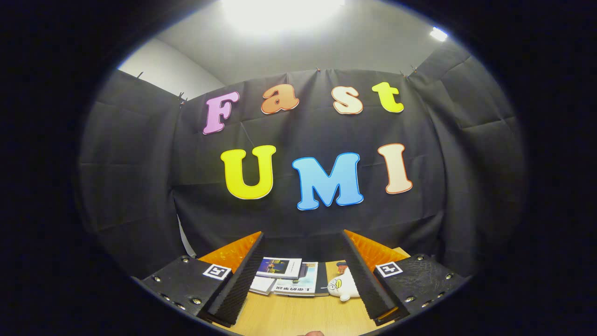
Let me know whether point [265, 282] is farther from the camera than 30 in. no
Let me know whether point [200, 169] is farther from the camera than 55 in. no
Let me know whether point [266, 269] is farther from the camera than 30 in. no
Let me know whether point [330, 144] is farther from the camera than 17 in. yes
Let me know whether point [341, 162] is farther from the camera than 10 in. yes
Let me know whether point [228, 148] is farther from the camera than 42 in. no
